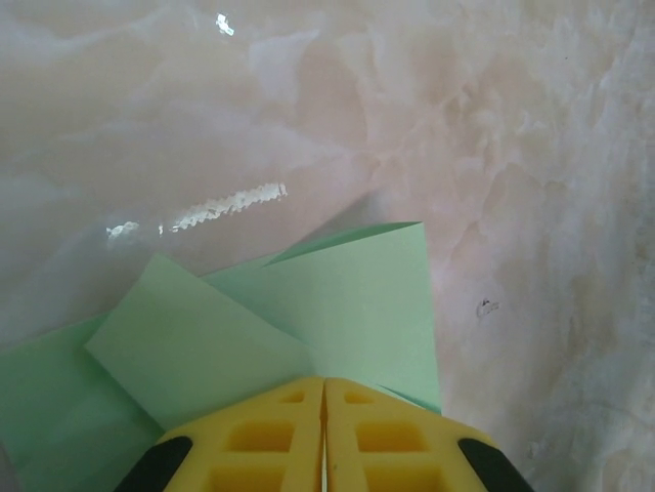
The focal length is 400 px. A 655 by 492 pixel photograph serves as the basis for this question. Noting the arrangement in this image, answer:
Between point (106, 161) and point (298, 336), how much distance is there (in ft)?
0.171

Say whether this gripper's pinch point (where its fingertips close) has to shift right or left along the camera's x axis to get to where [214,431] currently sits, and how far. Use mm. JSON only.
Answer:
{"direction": "left", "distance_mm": 18}

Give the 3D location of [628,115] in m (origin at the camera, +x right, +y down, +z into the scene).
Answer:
(0.175, -0.076, 0.226)

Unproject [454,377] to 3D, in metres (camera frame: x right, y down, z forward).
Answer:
(0.044, 0.042, 0.130)

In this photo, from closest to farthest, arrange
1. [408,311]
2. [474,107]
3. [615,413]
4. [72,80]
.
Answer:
[72,80], [408,311], [474,107], [615,413]

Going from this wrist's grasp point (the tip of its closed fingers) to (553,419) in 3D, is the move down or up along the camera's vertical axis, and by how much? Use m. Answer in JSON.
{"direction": "down", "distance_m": 0.040}

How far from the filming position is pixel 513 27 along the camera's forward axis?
149mm

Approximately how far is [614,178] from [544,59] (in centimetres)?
9.2

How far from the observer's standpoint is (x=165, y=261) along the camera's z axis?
7.3 centimetres

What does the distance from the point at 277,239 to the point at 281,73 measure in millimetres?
37

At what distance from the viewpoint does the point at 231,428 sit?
0.224 feet

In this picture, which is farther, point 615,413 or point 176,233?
point 615,413

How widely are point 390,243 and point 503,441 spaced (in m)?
0.101

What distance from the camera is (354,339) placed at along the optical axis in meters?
0.099

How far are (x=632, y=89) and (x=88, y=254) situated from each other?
0.944 ft

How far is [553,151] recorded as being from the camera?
0.558ft

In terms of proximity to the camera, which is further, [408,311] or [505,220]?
[505,220]

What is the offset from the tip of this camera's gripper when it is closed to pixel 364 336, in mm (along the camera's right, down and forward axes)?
(10, -13, 7)

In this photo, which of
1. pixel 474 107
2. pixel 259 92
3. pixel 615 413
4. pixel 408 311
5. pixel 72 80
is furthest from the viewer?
pixel 615 413

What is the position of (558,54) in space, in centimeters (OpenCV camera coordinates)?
(10.3, -8.4, 17.2)

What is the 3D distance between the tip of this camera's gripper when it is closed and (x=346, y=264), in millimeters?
31

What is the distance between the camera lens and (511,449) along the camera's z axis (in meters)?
0.153

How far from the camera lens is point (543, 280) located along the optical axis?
16.7 centimetres

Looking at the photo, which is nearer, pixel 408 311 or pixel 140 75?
pixel 140 75

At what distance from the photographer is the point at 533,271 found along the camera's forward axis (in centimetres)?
16.1

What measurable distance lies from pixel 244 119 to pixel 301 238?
2.9 centimetres

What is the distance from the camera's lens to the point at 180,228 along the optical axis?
0.077m
